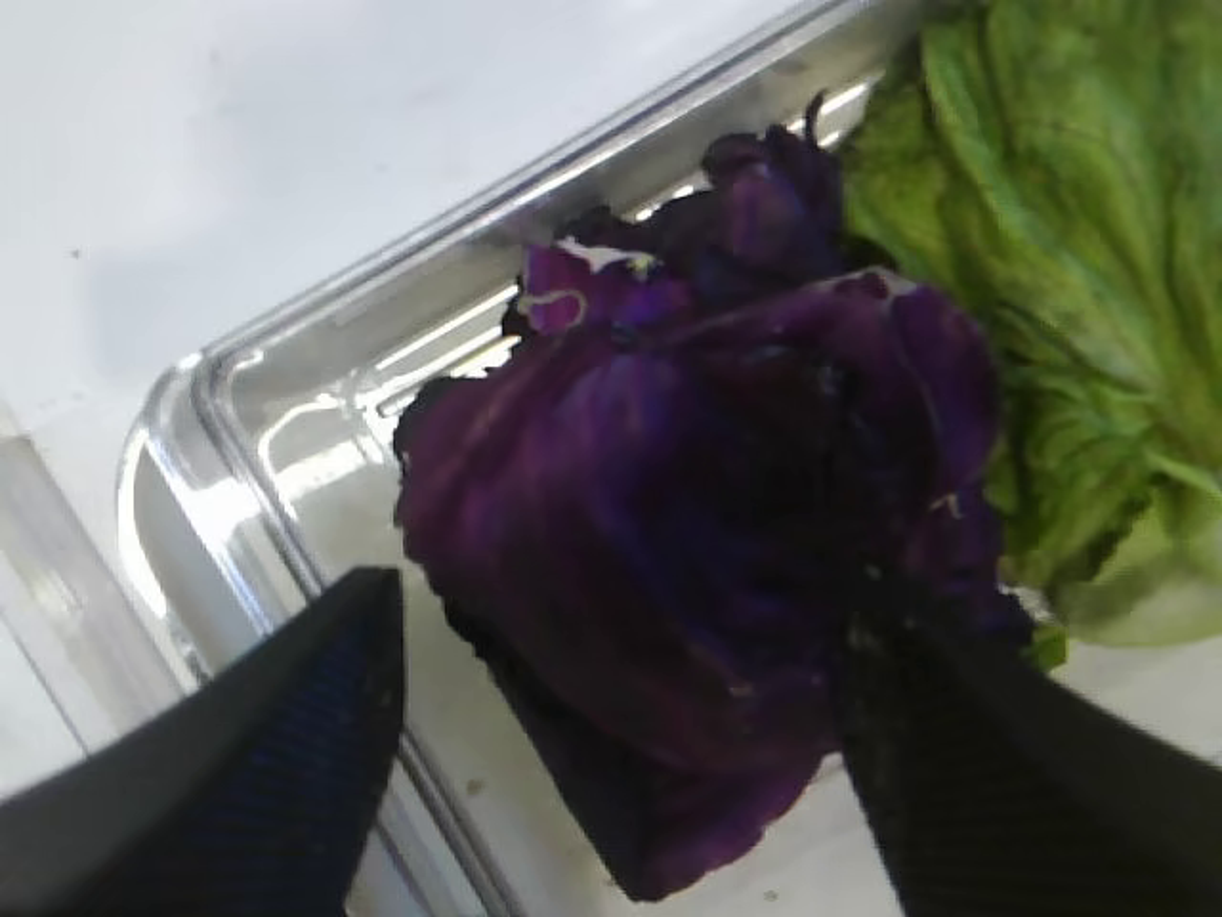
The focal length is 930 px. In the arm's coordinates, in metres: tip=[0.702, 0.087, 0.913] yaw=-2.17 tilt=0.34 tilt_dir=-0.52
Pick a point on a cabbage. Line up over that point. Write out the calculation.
Cabbage: pixel (1033, 161)
Going straight down, the gripper lands at: (622, 584)
Error right in the picture ≈ 0.072 m
Error up in the picture ≈ 0.070 m
Picture right, in the arm's axes = (cos(yaw), sin(yaw)) = (cos(-2.17), sin(-2.17)) = (-0.564, -0.826)
Picture up, in the arm's axes = (-sin(yaw), cos(yaw)) = (0.826, -0.564)
Move = error right × picture right + error up × picture up = 0.072 × (-0.564, -0.826) + 0.070 × (0.826, -0.564) = (0.017, -0.099) m
Goal = tip + move = (0.702, 0.087) + (0.017, -0.099) = (0.719, -0.012) m
Length of the move = √(0.017² + (-0.099)²) = 0.100 m
Lined up to begin with (within 0.02 m)? 0.100 ≥ 0.02, so no
